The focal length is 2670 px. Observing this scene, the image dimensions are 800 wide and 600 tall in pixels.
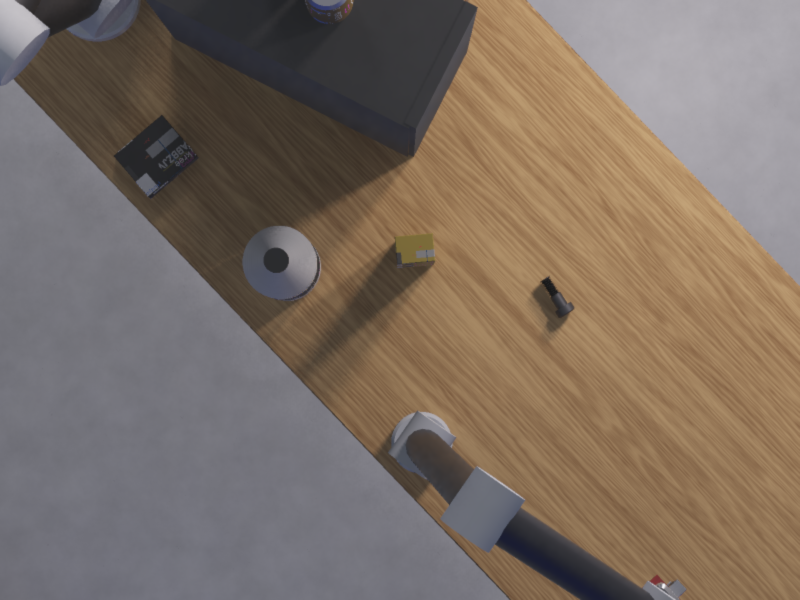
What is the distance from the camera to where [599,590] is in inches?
109.72

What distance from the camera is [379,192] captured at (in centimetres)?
346.2

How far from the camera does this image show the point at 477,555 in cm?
345.6

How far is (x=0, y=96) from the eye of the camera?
4414 millimetres

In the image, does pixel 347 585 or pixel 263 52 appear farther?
pixel 347 585

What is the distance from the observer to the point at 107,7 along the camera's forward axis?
332.3cm

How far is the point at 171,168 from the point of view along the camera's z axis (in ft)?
11.270

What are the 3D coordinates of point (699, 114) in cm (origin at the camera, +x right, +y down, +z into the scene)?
(49.5, -30.6, 441.4)

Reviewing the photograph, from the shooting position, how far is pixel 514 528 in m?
2.698

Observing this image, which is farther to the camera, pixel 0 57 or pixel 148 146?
pixel 148 146

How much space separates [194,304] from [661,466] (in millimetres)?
1186

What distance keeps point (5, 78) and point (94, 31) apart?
0.299 meters

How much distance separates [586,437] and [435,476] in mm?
539

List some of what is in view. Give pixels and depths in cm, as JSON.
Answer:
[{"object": "bottle", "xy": [281, 263], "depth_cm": 315.0}]

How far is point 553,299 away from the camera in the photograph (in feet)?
11.295

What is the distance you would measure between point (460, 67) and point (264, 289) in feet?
1.481

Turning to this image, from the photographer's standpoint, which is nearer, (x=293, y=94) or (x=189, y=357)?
(x=293, y=94)

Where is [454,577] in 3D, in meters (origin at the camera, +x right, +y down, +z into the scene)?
(0.090, 0.457, 4.403)
